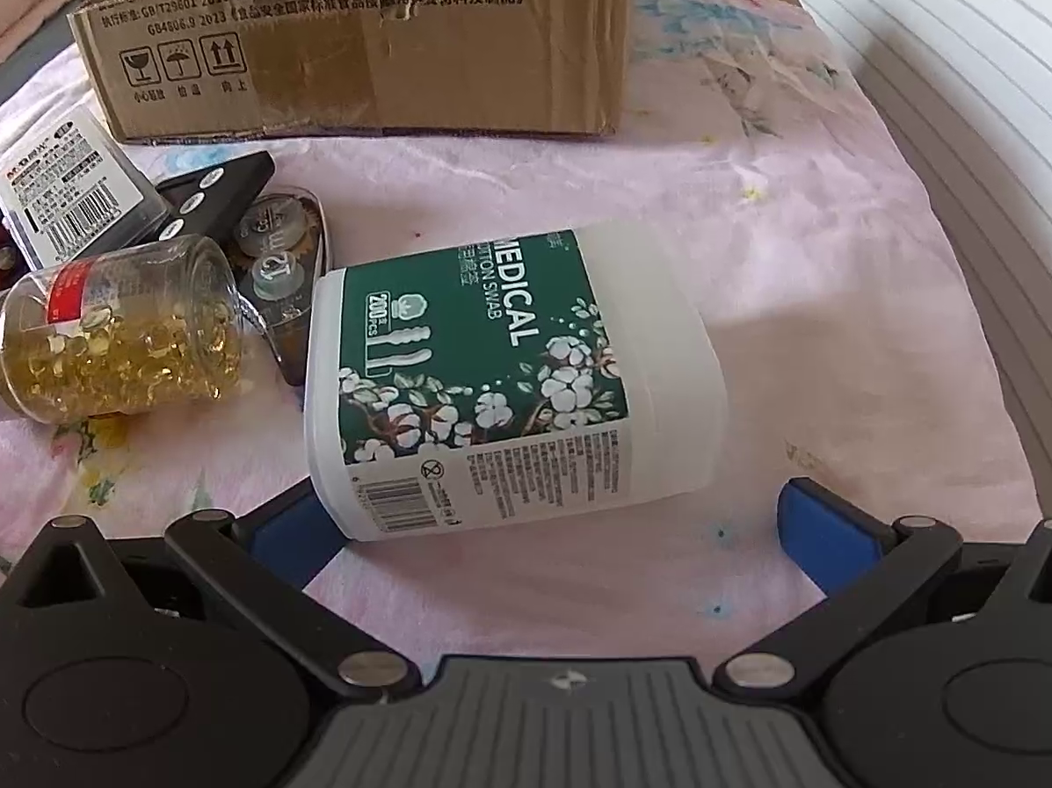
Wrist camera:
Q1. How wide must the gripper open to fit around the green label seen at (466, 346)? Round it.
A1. approx. 0.05m

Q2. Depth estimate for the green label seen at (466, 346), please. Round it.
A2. approx. 0.13m

